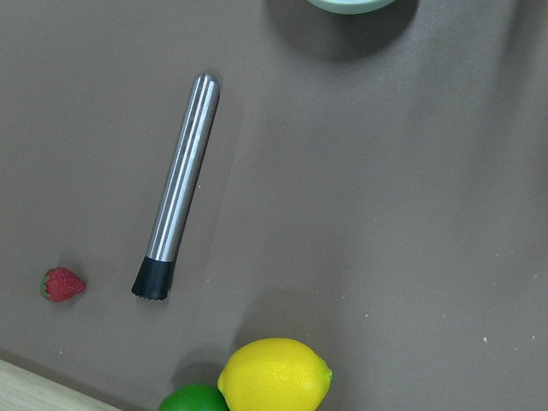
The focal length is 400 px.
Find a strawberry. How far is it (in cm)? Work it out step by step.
Position in the image: (62, 284)
Endpoints: (45, 274), (72, 296)
Size in the image = √((72 − 45)² + (296 − 274)²) = 35 px
Physical size ≈ 3.2 cm
Distance = focal length × physical size ÷ size in the image = 400 × 3.2 ÷ 35 = 36.6 cm
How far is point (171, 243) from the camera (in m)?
0.356
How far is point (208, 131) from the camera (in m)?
0.362
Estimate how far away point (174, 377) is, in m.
0.372
